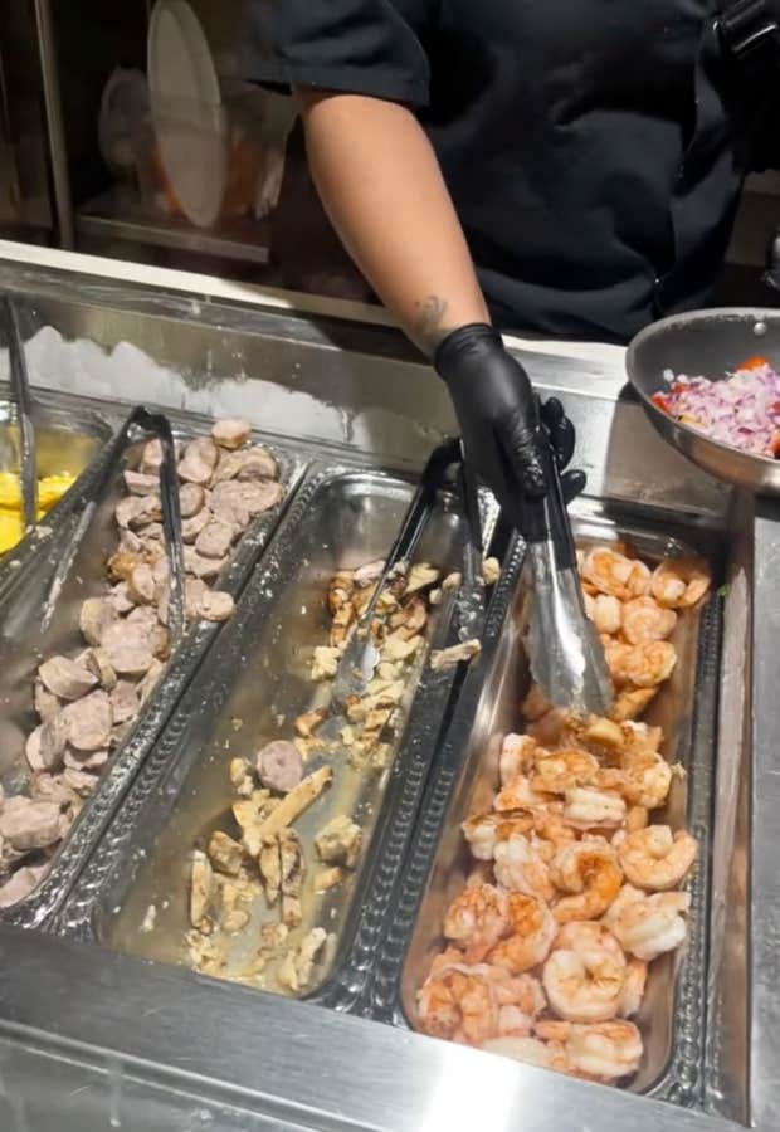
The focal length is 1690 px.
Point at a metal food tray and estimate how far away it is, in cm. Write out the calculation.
Position in the image: (478, 787)
Opposite edges: (624, 516), (629, 1084)
Size in the image = sqrt((629 - 624)**2 + (1084 - 516)**2) = 568 px
Real size ~ 35.1 cm
Distance = focal length * real size / size in the image = 1690 * 35.1 / 568 = 104.4 cm
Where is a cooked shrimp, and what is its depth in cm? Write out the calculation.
Position in the image: (585, 972)
Opposite edges: (581, 1020), (588, 923)
Size in the image = sqrt((588 - 581)**2 + (1020 - 923)**2) = 97 px
Real size ~ 5.5 cm
Distance = focal length * real size / size in the image = 1690 * 5.5 / 97 = 95.8 cm
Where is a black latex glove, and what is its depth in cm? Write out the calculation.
Position in the image: (505, 419)
Opposite edges: (459, 328), (542, 494)
Size in the image = sqrt((542 - 459)**2 + (494 - 328)**2) = 186 px
Real size ~ 12.5 cm
Distance = focal length * real size / size in the image = 1690 * 12.5 / 186 = 113.6 cm
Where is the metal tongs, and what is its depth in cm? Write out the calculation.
Position in the image: (560, 608)
Opposite edges: (540, 427), (578, 713)
Size in the image = sqrt((578 - 540)**2 + (713 - 427)**2) = 289 px
Real size ~ 19.0 cm
Distance = focal length * real size / size in the image = 1690 * 19.0 / 289 = 111.1 cm
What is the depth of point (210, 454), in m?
1.281
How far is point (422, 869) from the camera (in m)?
0.985
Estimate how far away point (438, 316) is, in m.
1.188
